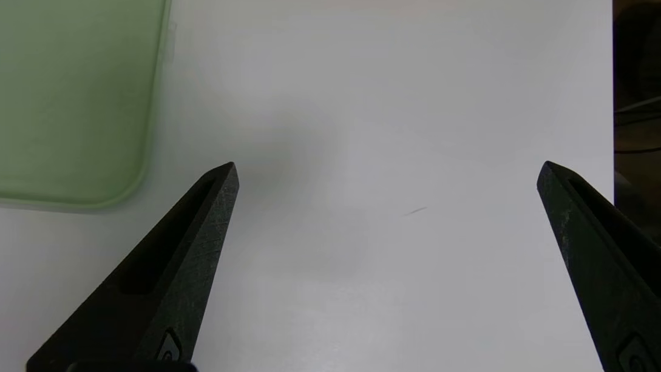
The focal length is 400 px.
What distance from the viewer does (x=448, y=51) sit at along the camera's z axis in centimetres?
34.2

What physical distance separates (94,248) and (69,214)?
0.028 metres

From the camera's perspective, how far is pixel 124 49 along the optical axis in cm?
28.6

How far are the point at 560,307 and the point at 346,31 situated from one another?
301 millimetres

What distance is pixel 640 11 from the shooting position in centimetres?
127.3

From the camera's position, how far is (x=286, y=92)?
0.307m

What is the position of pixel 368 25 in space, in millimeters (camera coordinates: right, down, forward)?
(33, -135, 329)

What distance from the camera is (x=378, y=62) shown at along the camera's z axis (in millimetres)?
326

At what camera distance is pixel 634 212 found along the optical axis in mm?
1329

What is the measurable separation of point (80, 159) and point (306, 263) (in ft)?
0.551

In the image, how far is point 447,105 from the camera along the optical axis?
13.14 inches

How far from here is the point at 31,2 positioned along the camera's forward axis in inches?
10.93

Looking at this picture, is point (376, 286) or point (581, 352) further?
point (581, 352)

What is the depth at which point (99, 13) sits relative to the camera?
0.286 m

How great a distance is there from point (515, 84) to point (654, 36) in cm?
119.6

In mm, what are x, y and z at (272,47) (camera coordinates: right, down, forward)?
(-44, -108, 310)

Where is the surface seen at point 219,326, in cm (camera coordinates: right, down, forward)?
(-7.6, 9.7, 27.5)

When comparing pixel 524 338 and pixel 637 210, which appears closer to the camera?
pixel 524 338

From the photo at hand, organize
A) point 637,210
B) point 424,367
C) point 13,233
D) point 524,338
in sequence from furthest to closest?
1. point 637,210
2. point 524,338
3. point 424,367
4. point 13,233

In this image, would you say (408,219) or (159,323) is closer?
(159,323)

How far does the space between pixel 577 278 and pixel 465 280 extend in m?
0.235

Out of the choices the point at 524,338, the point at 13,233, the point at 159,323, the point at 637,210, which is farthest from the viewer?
the point at 637,210

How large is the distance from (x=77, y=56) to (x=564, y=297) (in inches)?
16.78
